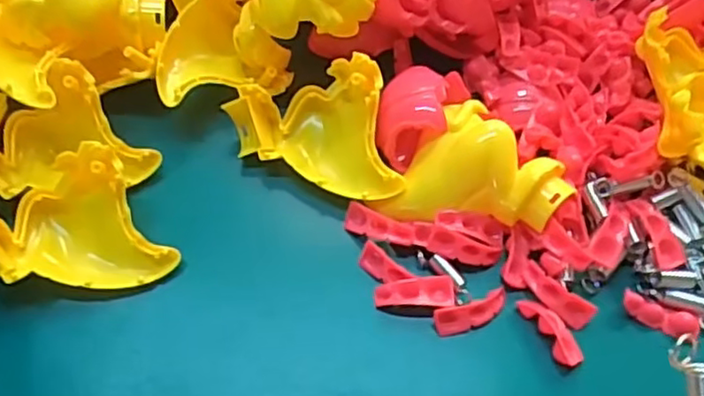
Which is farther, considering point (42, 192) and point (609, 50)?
point (609, 50)

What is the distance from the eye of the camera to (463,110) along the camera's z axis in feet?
0.890

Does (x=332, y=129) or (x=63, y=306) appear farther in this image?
(x=332, y=129)

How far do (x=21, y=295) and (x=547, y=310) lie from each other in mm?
196

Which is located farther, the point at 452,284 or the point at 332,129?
the point at 332,129

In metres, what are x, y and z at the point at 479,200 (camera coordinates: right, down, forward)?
(0.049, 0.001, 0.260)

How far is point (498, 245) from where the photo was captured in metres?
0.265

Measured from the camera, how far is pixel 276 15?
275 millimetres

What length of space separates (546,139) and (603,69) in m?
0.051

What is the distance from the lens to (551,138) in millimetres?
273

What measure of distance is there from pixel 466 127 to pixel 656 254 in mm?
85

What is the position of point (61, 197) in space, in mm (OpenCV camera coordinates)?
(-116, 0, 269)

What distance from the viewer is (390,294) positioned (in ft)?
0.841

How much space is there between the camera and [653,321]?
251mm

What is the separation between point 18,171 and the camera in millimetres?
282

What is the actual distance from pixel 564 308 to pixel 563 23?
13.2 centimetres

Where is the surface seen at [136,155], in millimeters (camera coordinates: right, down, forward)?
(-89, -18, 279)

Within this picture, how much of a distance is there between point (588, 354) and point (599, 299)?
0.84 inches

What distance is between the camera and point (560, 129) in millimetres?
281

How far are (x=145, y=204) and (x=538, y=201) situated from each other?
0.518ft

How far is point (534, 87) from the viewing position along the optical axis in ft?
0.943
